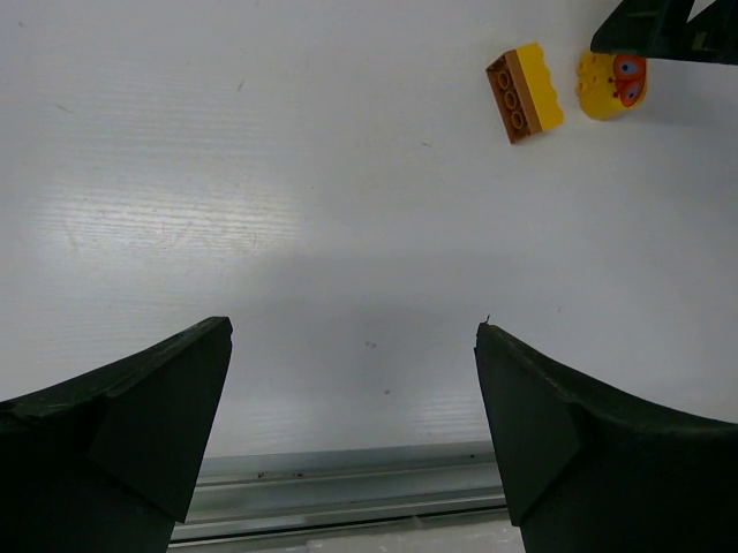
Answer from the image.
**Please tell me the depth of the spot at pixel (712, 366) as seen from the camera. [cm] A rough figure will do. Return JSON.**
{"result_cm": 42}

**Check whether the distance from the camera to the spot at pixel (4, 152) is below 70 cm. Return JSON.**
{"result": true}

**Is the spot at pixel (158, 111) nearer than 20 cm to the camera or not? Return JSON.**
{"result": false}

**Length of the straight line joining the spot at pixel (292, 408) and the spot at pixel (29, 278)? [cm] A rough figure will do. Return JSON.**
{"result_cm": 20}

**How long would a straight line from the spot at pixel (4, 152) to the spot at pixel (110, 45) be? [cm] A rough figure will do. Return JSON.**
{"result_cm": 10}

